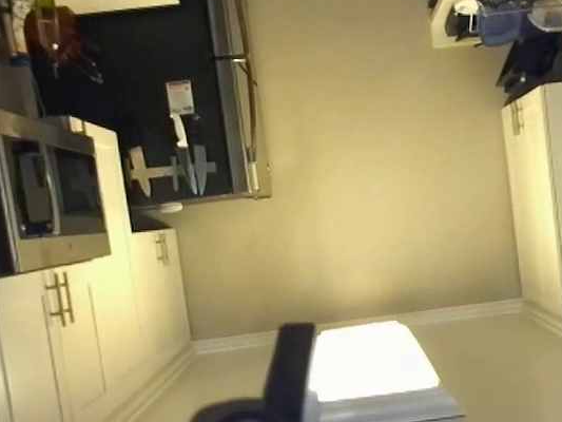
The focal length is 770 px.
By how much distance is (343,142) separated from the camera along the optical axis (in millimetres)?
4007

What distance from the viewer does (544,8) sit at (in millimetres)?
3350

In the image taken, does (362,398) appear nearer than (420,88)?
Yes

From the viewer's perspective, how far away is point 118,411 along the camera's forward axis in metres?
2.616

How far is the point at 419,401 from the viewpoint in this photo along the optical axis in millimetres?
2404

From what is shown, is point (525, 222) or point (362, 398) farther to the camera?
point (525, 222)

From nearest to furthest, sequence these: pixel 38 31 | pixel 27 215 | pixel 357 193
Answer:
pixel 27 215 → pixel 38 31 → pixel 357 193

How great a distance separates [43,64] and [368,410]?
1711mm

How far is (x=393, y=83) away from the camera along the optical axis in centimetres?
404.3

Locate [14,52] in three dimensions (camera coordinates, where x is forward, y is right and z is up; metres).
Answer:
(2.916, -0.913, 0.544)

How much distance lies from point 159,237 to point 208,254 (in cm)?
39.8

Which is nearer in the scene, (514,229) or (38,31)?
(38,31)

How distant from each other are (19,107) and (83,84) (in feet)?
1.221

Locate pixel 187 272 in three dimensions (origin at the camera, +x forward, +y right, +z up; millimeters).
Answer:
(3911, -455, -309)

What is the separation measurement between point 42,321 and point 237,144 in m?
1.319

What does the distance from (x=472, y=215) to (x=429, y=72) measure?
785 mm

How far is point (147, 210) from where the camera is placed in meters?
3.425

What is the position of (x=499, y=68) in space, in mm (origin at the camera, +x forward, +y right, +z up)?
(4102, 1168, 767)

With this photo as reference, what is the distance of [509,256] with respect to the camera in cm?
404.5

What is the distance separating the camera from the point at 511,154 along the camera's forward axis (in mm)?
4046

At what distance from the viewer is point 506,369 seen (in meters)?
2.996

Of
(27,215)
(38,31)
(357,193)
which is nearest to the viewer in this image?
(27,215)

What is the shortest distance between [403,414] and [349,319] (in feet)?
5.111
